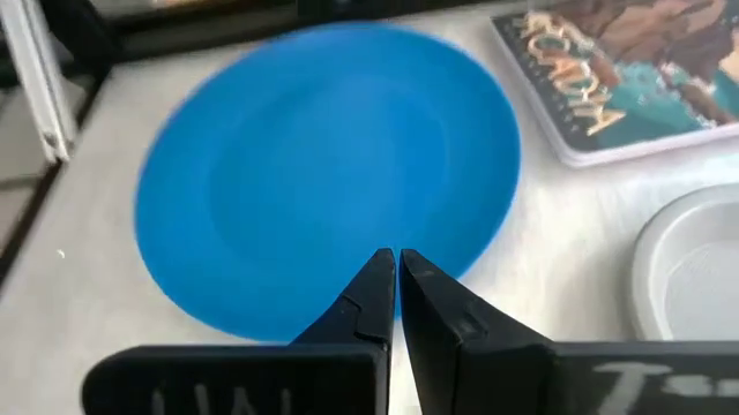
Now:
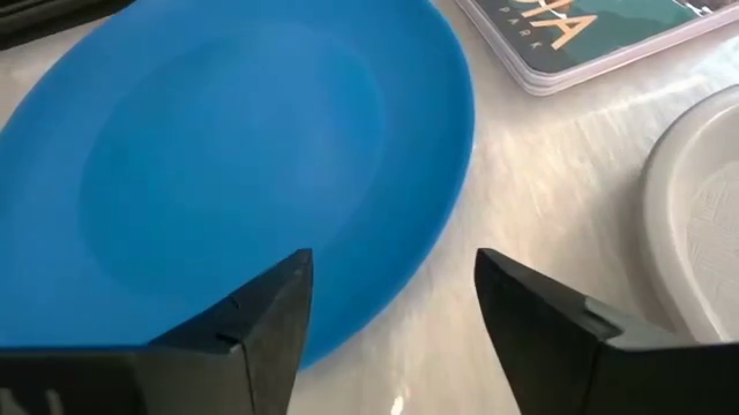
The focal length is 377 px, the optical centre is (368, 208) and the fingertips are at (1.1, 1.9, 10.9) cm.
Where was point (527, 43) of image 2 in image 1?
[568, 126]
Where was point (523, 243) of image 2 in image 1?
[542, 275]
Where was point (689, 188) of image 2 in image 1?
[672, 257]
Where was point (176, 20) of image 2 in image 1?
[296, 59]
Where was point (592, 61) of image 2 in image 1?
[616, 148]
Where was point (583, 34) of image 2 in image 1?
[613, 126]
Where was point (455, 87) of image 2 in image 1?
[506, 149]
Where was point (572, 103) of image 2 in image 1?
[596, 177]
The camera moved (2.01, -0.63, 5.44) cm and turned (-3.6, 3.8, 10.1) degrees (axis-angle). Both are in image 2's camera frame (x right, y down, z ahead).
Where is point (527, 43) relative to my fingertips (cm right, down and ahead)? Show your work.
Match in image 1: (568, 126)
Lens distortion: small
Without the rotation = (568, 126) rotated by (3.6, -3.8, -10.1) degrees = (521, 72)
Parallax in y = 72 - 43 = 29 px
Pixels from centre = 72 - 208 = -136 px
Depth = (focal length * move down - pixels from centre * move ahead) / parallax = (377 * (-0.63) - (-136) * 5.44) / 29 = (-237.51 - (-739.84)) / 29 = 502.33 / 29 = 17.3 cm
Right of the camera ≈ 7.4 cm
Down from the camera ≈ -7.7 cm
From the fingertips = (right, down, depth) - fingertips = (7.4, -7.7, 17.3) - (1.1, 1.9, 10.9) = (6.3, -9.6, 6.4) cm
Would the fingertips close on that exact spot? no
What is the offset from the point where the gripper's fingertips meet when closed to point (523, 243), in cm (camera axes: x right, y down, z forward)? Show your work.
Match in image 1: (542, 275)
Lens distortion: small
Without the rotation = (542, 275) rotated by (3.6, -3.8, -10.1) degrees = (518, 221)
Parallax in y = 221 - 243 = -22 px
Pixels from centre = 221 - 208 = 13 px
Depth = (focal length * move down - pixels from centre * move ahead) / parallax = (377 * (-0.63) - 13 * 5.44) / (-22) = (-237.51 - 70.72) / (-22) = -308.23 / (-22) = 14.0 cm
Right of the camera = (x - centre x) * depth / focal length = (523 - 368) * 14.0 / 377 = 5.8 cm
Down from the camera = (y - centre y) * depth / focal length = (243 - 208) * 14.0 / 377 = 1.3 cm
From the fingertips = (right, down, depth) - fingertips = (5.8, 1.3, 14.0) - (1.1, 1.9, 10.9) = (4.7, -0.6, 3.1) cm
Would the fingertips close on that exact spot? no
